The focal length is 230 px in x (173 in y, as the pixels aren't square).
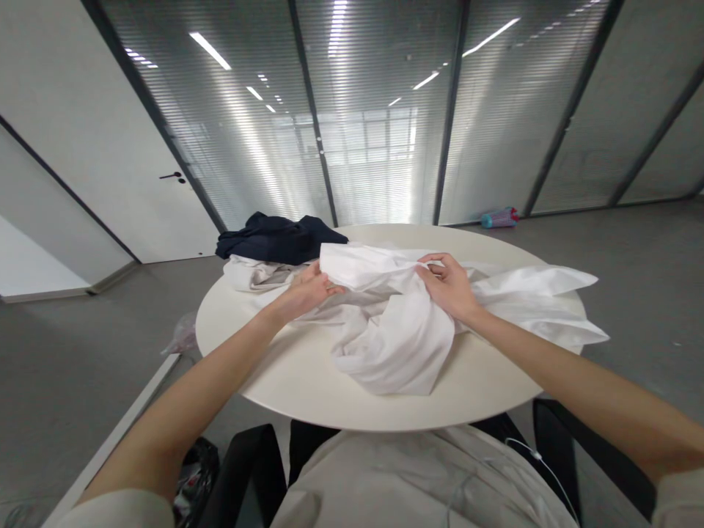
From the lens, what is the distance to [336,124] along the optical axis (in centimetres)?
369.8

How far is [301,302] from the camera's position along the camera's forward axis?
35.7 centimetres

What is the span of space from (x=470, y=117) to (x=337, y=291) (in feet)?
13.221

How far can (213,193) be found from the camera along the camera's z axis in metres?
2.162

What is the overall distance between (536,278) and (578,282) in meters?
0.055

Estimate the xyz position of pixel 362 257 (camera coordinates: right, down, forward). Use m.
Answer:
(0.017, -0.013, 0.364)

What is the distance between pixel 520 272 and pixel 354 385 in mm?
356

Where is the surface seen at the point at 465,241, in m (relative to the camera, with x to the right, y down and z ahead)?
(0.337, -0.089, 0.684)

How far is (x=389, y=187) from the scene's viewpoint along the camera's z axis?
7.002 metres

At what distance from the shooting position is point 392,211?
682.2cm

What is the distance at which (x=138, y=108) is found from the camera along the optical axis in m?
1.577

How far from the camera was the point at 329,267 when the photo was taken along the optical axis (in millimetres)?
365

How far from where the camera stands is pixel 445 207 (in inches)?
109.44

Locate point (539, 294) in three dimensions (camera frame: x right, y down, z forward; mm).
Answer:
(351, 76, 431)

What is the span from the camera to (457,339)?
1.154 ft

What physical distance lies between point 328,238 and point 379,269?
0.320 m

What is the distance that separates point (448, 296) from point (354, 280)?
14.2 cm
